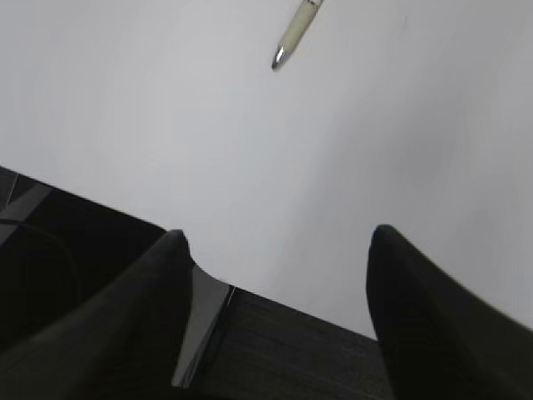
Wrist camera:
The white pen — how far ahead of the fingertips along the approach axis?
about 222 mm
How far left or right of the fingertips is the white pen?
22 mm right
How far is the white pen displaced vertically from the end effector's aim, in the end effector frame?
48 mm up
